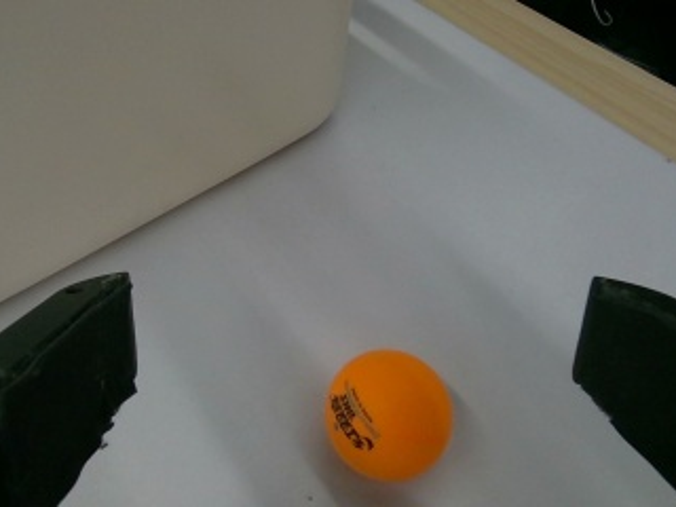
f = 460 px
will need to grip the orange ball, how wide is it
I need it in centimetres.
3.8
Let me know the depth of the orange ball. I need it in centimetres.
13.2
